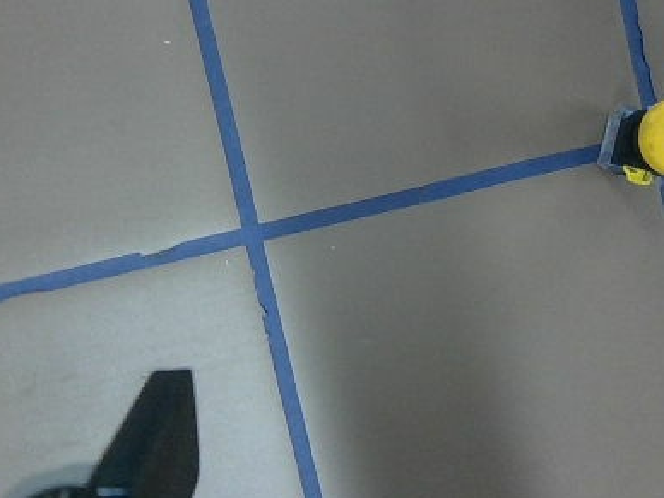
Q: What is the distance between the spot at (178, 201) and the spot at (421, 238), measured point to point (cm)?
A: 14.0 cm
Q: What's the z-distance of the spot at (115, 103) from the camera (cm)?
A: 45.3 cm
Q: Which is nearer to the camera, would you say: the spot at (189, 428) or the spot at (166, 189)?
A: The spot at (189, 428)
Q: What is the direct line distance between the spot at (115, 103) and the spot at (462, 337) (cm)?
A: 23.8 cm
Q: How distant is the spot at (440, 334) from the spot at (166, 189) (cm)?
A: 17.7 cm
